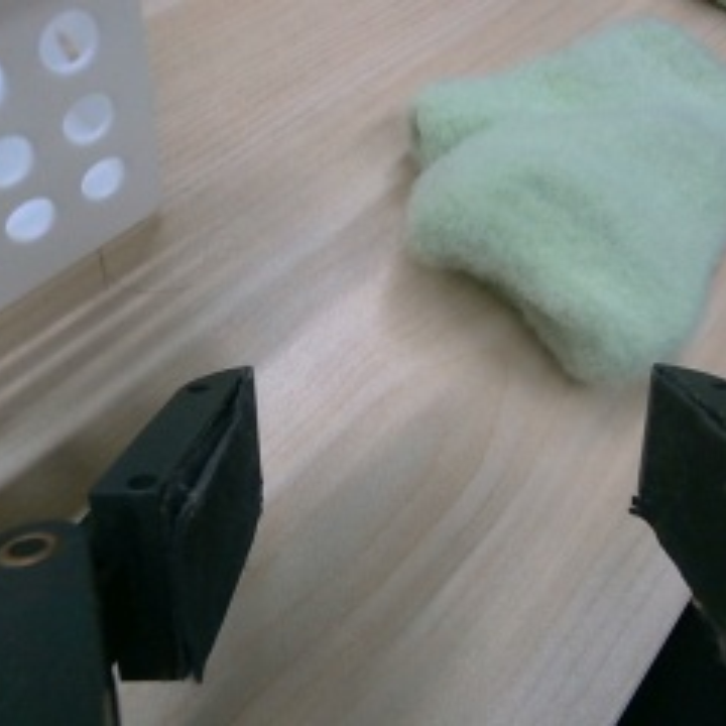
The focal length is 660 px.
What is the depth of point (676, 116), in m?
0.17
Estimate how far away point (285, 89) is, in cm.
17.1
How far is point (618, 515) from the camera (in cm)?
13.8
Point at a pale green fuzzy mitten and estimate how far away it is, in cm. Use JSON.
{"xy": [591, 155], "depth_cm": 15.0}
